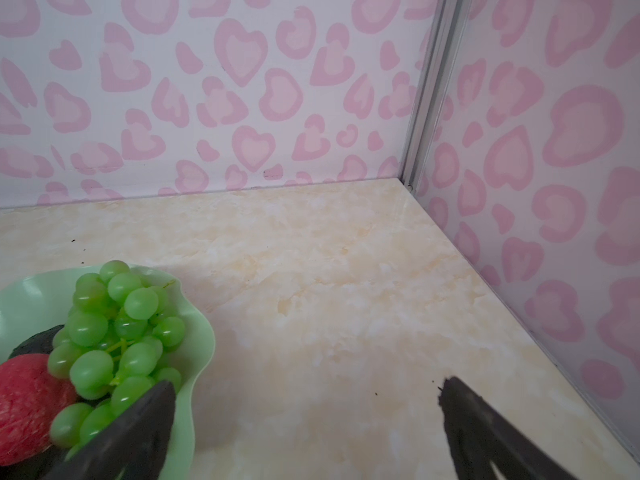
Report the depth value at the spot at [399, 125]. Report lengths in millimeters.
496
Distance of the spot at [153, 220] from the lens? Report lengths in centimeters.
38.8
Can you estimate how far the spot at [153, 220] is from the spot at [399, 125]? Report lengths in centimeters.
43.8
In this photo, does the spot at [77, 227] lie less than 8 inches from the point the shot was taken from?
No
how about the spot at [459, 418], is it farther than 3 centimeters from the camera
Yes
